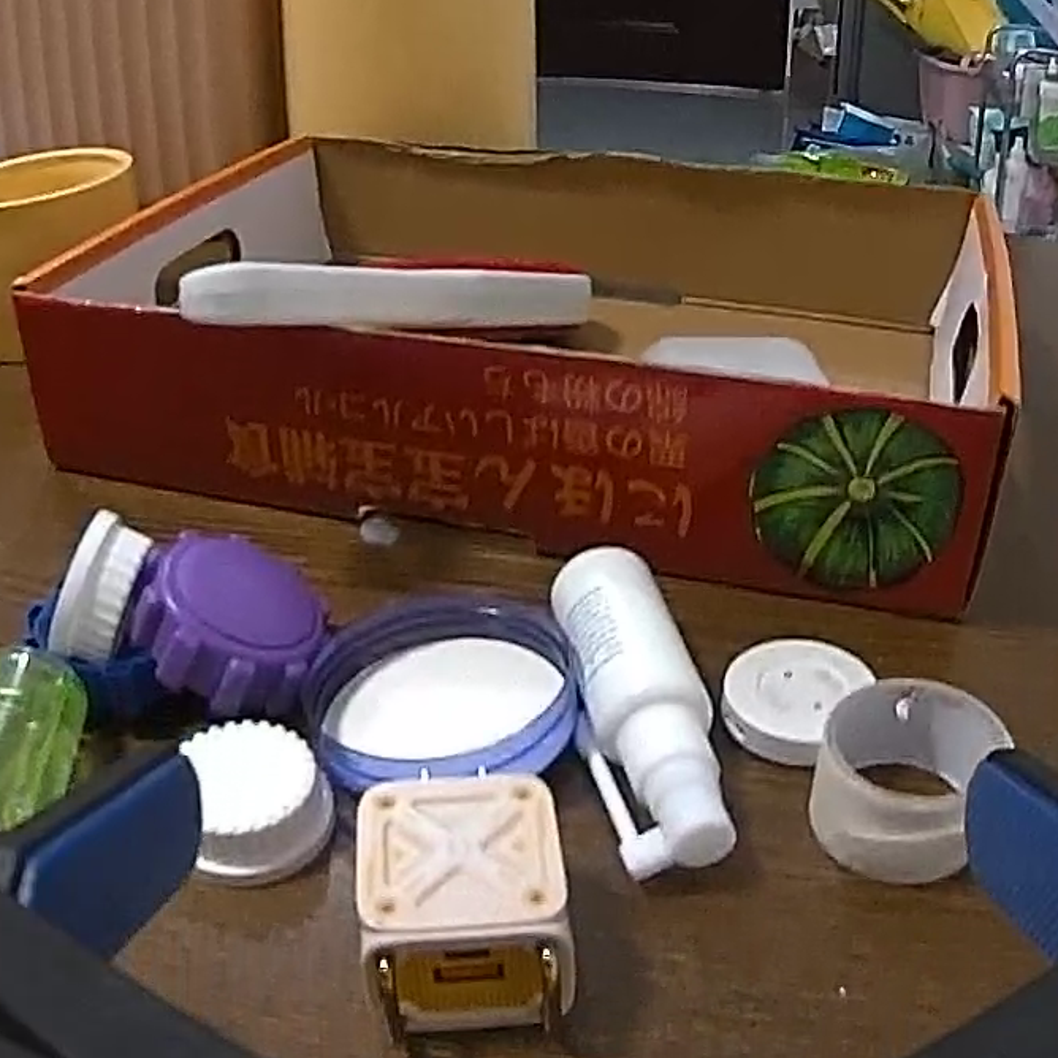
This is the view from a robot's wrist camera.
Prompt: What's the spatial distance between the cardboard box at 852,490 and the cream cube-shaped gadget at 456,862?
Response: 0.159 m

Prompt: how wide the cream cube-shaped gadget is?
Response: 0.038 m

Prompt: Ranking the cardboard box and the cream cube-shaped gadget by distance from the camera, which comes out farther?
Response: The cardboard box

